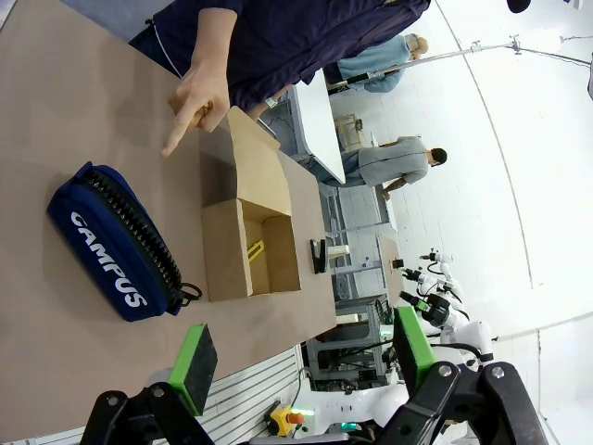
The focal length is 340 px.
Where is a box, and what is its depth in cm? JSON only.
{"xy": [246, 199], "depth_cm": 62.4}
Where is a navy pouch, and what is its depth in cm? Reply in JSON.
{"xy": [99, 217], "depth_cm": 31.5}
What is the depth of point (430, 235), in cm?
409.8
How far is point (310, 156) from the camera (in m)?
1.45
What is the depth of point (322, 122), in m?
1.60
